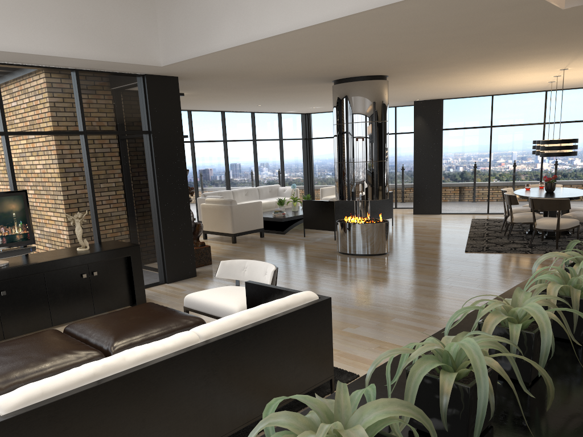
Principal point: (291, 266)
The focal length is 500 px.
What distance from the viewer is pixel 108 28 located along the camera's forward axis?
5362 mm

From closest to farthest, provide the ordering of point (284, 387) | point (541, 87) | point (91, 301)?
point (284, 387) → point (91, 301) → point (541, 87)

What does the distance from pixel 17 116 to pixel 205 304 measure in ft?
10.0

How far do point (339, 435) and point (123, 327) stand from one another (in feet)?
10.6

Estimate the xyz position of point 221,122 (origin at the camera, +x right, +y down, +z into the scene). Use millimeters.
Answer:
(-1704, -3522, 12283)

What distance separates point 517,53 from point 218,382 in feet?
18.7

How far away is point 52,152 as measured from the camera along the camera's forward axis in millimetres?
5717

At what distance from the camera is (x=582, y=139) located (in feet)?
36.2

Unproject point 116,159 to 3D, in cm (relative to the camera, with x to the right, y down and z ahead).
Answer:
(-219, -134, 628)

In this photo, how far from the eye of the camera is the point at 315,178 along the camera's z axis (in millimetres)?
14752

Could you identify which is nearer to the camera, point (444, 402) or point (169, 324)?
point (444, 402)

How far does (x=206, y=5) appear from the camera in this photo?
16.8 ft

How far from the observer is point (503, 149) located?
1166cm

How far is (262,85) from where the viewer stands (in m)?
7.96

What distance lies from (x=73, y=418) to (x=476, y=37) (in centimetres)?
508

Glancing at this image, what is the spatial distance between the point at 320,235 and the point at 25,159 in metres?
5.88

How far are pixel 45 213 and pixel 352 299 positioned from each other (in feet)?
12.0

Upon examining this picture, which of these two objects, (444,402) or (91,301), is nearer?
(444,402)

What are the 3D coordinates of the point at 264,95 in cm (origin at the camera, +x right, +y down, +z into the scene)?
(-51, -320, 940)

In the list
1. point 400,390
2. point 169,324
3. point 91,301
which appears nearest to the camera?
point 400,390

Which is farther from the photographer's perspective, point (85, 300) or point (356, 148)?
point (356, 148)

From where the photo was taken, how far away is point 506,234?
923 cm

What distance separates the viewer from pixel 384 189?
785cm
